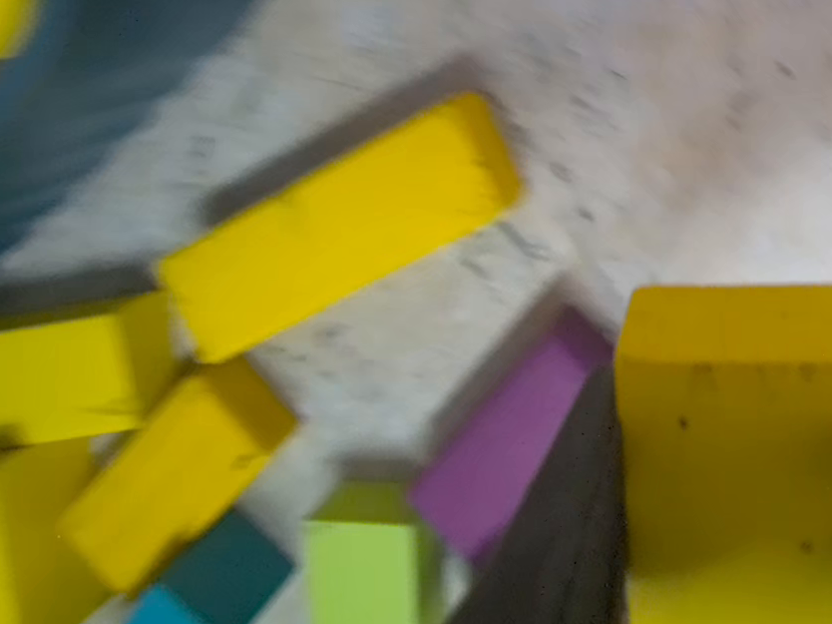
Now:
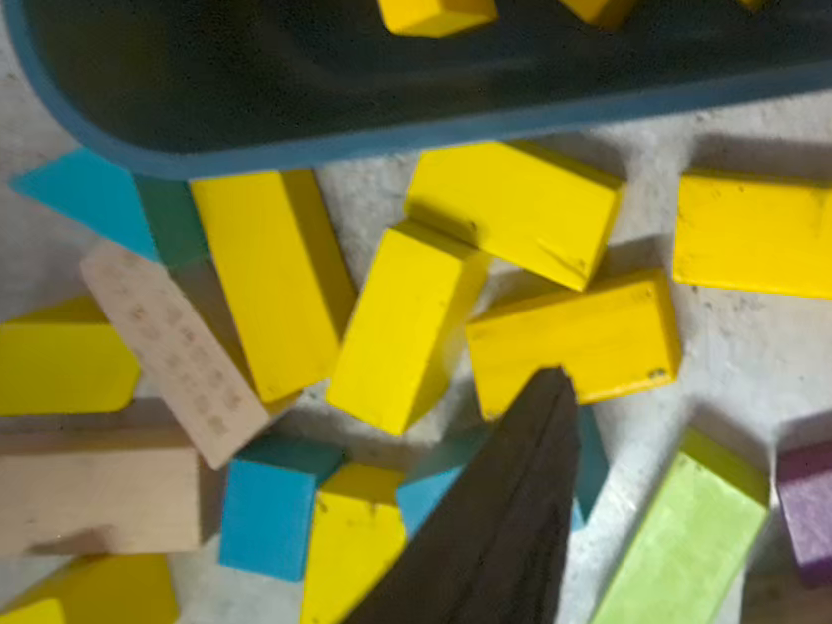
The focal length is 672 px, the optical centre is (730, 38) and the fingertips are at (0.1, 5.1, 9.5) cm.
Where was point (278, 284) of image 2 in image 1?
out of view
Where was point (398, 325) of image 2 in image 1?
out of view
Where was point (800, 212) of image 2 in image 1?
[280, 224]
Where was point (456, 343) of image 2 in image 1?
[51, 548]
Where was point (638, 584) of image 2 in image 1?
out of view
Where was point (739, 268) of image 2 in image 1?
[261, 314]
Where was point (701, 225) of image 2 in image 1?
[198, 297]
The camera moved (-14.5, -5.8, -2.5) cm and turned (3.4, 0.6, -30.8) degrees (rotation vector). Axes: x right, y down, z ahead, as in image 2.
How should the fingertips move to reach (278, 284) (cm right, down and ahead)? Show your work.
In image 1: out of view, so can't triangulate
Depth ≈ 20.4 cm
Right of the camera ≈ -13.8 cm
Down from the camera ≈ 7.0 cm
Offset = (right, down, depth) - fingertips = (-13.8, 7.0, 20.4) - (0.1, 5.1, 9.5) = (-13.9, 1.9, 10.9) cm
Would closing now pinch that exact spot? no
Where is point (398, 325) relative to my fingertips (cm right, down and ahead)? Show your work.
In image 1: out of view, so can't triangulate
Depth ≈ 19.0 cm
Right of the camera ≈ -9.4 cm
Down from the camera ≈ 7.6 cm
Offset = (right, down, depth) - fingertips = (-9.4, 7.6, 19.0) - (0.1, 5.1, 9.5) = (-9.5, 2.5, 9.5) cm
Would closing now pinch that exact spot? no
